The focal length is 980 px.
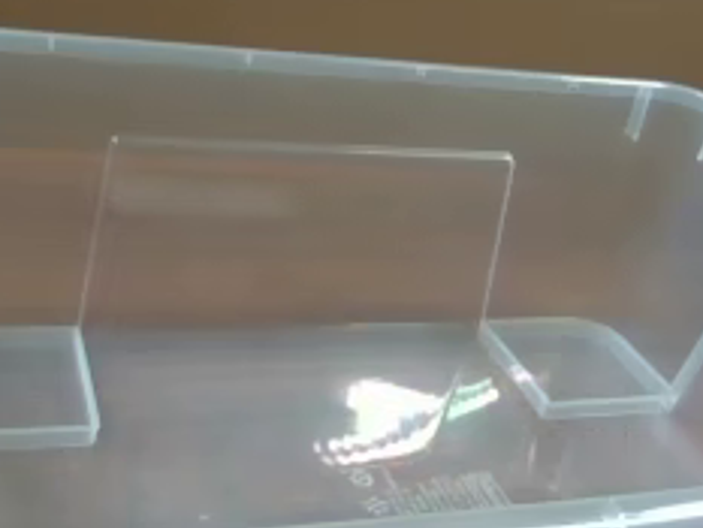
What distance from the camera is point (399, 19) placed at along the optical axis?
638 millimetres

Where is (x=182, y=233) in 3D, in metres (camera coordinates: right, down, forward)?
(-0.075, -0.013, 0.426)

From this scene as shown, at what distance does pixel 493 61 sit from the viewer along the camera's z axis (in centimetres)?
67.8

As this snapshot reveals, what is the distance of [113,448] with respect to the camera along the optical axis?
373mm

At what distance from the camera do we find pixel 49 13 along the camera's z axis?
0.562 metres

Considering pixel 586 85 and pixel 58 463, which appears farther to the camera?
pixel 586 85

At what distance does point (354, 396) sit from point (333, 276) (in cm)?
6.2

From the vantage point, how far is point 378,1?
62.6 cm

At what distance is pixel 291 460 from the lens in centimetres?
39.0

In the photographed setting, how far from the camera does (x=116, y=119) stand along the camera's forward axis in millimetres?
391

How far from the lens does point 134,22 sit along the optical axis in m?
0.582

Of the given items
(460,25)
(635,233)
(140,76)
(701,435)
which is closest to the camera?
(140,76)

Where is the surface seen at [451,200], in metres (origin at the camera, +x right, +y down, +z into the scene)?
(0.046, -0.030, 0.470)

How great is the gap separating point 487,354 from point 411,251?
0.211ft

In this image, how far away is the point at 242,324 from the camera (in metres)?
0.461

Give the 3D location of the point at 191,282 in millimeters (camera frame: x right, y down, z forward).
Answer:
(-73, 8, 440)

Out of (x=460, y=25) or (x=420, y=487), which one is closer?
(x=420, y=487)

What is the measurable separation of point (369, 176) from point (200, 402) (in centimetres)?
12.7

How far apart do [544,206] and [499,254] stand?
32mm

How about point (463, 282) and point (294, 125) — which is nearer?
point (294, 125)

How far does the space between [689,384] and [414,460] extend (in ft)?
0.492

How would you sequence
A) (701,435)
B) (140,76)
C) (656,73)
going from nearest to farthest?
(140,76) < (701,435) < (656,73)
